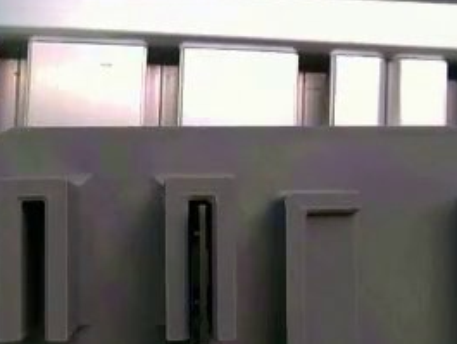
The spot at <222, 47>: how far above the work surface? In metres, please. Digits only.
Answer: 0.000
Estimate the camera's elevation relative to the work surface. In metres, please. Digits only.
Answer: 0.176
